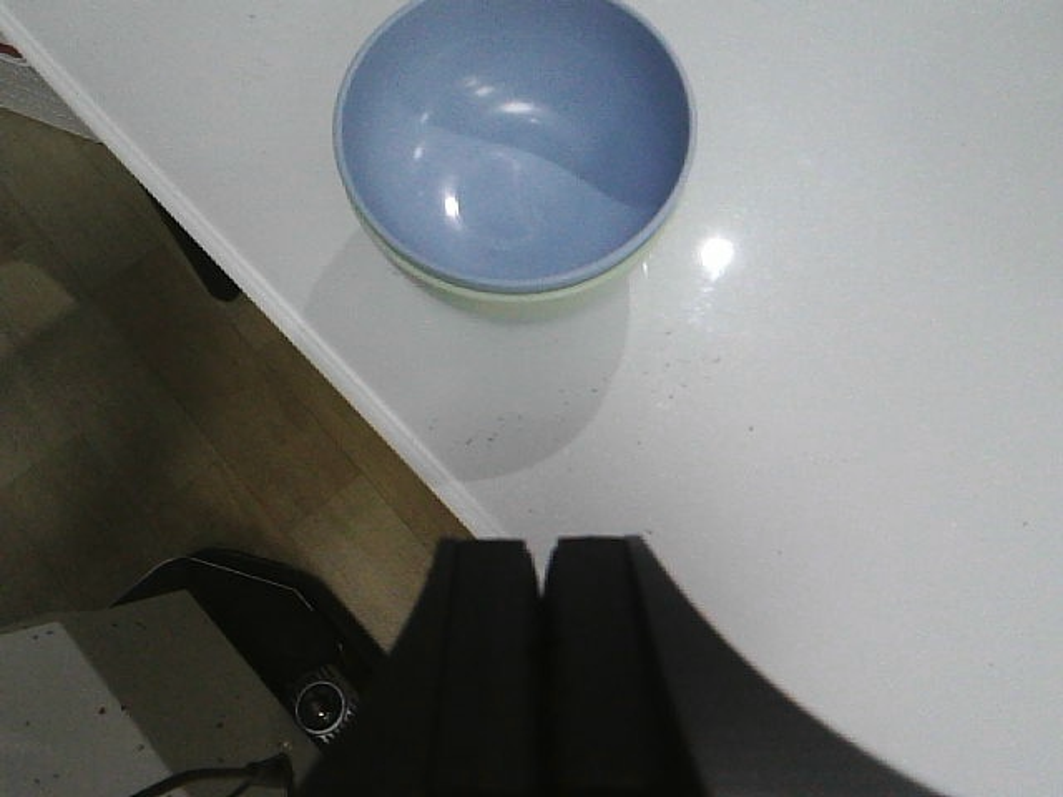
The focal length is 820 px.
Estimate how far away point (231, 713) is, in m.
0.782
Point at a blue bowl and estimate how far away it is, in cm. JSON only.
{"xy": [515, 133], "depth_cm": 36.2}
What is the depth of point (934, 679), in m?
0.300
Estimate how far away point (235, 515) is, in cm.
117.1
